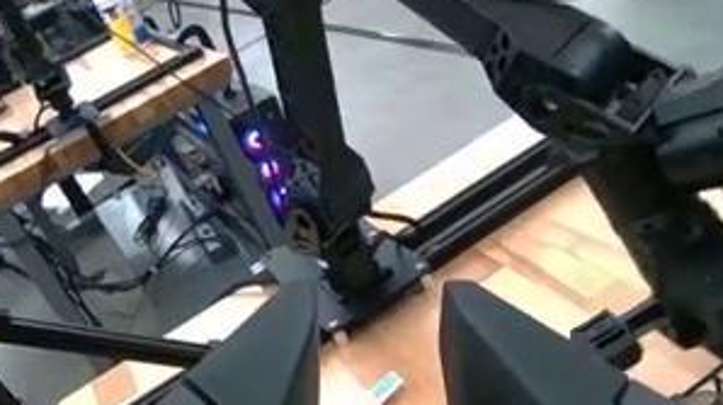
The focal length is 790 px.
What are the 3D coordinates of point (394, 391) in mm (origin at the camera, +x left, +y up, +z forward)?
(-27, -166, 700)

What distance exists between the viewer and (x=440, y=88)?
3.501 meters

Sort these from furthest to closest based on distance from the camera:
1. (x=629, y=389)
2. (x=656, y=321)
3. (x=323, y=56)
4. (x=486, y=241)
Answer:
(x=486, y=241) → (x=323, y=56) → (x=656, y=321) → (x=629, y=389)

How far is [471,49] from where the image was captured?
0.526 metres

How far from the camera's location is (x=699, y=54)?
9.494 feet

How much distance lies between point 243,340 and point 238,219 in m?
2.639

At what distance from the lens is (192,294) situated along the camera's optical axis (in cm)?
252.9

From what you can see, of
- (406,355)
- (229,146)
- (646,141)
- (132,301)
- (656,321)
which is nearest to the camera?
(646,141)

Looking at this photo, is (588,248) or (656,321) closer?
(656,321)

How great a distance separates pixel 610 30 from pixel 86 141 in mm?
1601

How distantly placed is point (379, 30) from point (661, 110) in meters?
4.176

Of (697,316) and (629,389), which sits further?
(697,316)

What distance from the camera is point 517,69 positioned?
501 mm

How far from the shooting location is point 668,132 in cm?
46.8

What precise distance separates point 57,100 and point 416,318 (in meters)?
1.499

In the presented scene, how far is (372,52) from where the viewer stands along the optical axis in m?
4.267

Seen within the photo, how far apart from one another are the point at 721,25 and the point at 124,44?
7.202 ft

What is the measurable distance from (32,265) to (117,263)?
0.984 m

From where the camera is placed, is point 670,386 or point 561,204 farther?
point 561,204

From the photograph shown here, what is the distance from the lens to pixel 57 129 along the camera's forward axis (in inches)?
76.19

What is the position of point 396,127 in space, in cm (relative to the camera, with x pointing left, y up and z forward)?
(-14.1, 31.8, 331.1)

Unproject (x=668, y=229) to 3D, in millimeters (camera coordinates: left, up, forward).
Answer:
(-187, -16, 494)

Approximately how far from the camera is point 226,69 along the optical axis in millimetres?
2051
